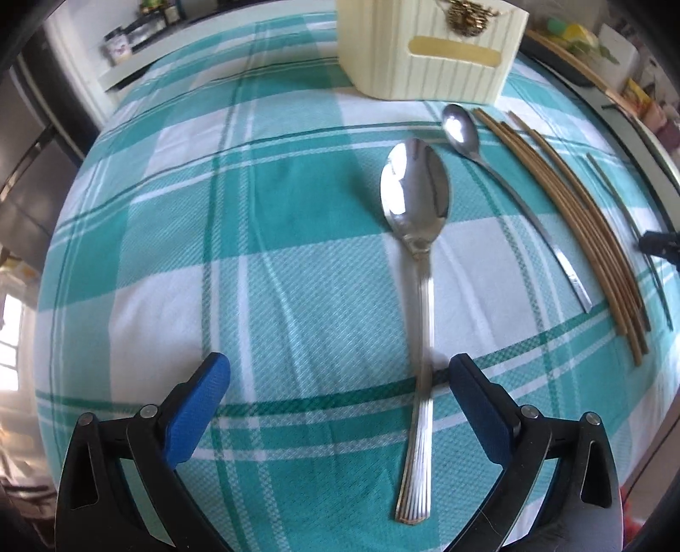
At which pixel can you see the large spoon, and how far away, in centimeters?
(419, 272), 12.6 centimeters

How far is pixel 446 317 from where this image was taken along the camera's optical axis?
0.12m

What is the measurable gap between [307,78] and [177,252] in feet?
0.70

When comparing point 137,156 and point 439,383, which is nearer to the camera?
point 439,383

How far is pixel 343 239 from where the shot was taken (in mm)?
134

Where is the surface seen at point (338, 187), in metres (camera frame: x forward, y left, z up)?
(0.148, 0.000, 0.055)

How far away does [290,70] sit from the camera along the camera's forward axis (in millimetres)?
218

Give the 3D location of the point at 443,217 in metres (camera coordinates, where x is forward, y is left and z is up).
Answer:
(0.126, -0.055, 0.033)

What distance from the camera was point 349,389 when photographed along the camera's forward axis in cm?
10.7

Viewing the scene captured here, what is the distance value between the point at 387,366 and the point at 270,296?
0.06 metres

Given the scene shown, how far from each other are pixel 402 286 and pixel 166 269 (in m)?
0.13

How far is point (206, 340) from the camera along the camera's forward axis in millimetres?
116

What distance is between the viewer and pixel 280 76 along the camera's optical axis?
21.2 centimetres

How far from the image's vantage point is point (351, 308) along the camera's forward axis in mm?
121

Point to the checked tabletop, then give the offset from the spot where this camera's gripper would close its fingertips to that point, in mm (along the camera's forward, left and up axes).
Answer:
(264, 263), offset (0, 37, 43)

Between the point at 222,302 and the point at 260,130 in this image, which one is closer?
the point at 222,302

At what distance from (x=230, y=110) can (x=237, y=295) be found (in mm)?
184

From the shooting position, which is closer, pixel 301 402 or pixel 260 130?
pixel 301 402

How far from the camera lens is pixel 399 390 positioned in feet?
0.35
